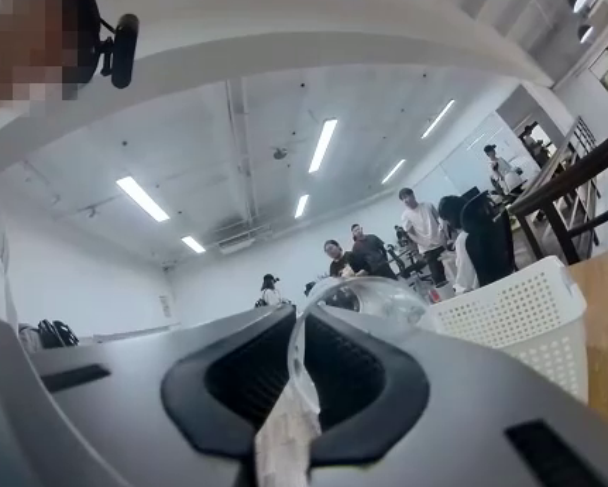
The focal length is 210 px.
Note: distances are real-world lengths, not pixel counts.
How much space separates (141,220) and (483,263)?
485.4cm

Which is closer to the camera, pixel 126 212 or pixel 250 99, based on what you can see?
pixel 250 99

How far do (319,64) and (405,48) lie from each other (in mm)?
654

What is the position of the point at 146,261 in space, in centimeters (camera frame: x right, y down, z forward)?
(-385.4, 58.7, 461.6)

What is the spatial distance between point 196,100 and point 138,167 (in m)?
1.316

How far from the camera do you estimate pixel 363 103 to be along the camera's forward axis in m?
3.423

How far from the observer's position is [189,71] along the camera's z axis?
674mm

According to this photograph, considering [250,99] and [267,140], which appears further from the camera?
[267,140]

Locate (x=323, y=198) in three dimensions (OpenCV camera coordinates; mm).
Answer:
(583, -1304, 6111)

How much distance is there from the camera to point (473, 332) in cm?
47.6

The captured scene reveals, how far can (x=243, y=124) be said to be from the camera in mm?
2564

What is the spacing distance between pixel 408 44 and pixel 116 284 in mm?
5450

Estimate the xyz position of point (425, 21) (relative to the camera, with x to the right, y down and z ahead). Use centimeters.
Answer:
(97.1, -164.1, 96.9)

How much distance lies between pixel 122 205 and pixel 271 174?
292.3 centimetres

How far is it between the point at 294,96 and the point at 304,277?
4.354 metres

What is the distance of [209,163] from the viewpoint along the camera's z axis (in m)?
3.017

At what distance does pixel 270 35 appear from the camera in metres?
0.663

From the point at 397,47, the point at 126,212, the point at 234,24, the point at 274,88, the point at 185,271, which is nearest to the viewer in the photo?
the point at 234,24

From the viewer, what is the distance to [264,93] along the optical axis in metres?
2.447

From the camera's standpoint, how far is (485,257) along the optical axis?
3.374 ft

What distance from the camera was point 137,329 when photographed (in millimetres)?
3661

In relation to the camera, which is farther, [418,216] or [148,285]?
[148,285]

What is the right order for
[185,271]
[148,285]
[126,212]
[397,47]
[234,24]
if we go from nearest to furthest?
[234,24] < [397,47] < [126,212] < [148,285] < [185,271]
